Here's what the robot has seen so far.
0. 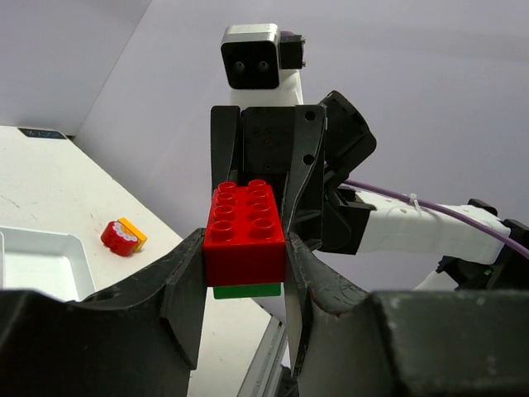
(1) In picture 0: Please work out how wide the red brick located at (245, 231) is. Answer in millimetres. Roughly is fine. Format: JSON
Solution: {"value_mm": 31}
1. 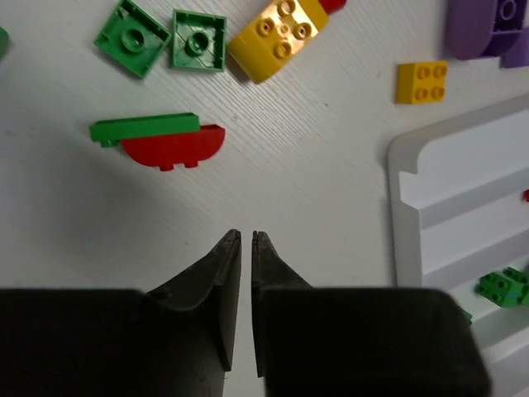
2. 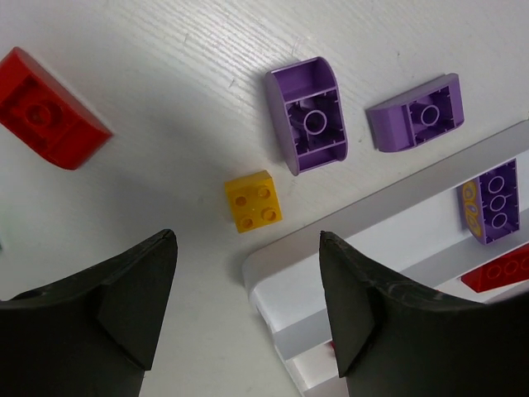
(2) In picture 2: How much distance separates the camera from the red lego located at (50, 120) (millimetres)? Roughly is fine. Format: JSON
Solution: {"value_mm": 173}
